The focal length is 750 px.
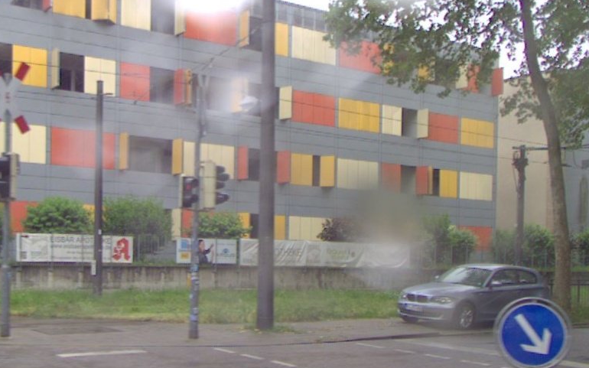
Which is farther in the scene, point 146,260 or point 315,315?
point 146,260

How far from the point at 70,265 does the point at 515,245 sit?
20.5 m

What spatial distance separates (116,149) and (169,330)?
17.0 m

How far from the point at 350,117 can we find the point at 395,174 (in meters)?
3.88

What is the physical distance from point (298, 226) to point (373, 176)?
210 inches

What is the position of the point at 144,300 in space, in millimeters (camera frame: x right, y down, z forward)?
(-4255, 3170, 21001)

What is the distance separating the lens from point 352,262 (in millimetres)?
31075

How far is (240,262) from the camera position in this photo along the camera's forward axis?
89.5 feet

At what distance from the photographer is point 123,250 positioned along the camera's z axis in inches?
953

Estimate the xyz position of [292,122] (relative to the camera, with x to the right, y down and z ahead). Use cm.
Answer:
(-18, -270, 3554)

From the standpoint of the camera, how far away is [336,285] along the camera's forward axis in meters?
29.1

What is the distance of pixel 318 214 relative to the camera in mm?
36049

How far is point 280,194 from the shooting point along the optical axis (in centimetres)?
3464

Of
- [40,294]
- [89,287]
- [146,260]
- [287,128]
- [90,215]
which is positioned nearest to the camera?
[40,294]

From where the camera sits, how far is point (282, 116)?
3508 cm

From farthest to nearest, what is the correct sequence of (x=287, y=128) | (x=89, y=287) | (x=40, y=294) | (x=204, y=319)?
(x=287, y=128)
(x=89, y=287)
(x=40, y=294)
(x=204, y=319)

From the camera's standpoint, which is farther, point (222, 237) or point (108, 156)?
point (108, 156)

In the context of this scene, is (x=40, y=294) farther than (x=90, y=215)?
No

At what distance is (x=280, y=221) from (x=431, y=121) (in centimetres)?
1121

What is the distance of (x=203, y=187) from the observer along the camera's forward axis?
1361cm

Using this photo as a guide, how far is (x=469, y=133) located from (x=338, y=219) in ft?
45.0

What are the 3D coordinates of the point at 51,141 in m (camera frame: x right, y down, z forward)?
(-9.17, -1.63, 27.79)

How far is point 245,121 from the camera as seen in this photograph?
33701mm
